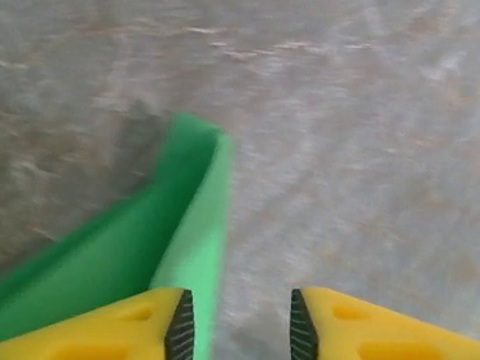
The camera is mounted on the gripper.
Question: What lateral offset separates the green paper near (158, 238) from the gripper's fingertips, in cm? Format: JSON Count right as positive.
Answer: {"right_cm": -1.6}

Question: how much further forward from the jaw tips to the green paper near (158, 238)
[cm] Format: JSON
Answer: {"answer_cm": 1.0}

